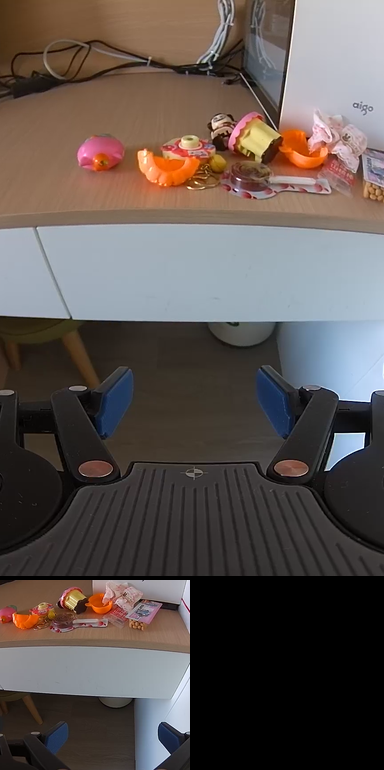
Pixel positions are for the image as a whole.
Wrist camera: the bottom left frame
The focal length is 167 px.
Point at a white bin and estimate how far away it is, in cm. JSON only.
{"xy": [115, 702], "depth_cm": 105.6}
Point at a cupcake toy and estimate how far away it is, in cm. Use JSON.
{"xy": [73, 598], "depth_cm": 30.2}
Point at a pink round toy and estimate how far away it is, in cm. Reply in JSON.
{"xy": [4, 614], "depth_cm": 29.4}
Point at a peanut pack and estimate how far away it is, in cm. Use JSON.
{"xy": [143, 614], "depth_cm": 28.9}
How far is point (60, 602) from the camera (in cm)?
31.4
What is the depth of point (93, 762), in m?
0.89
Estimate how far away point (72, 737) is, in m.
0.97
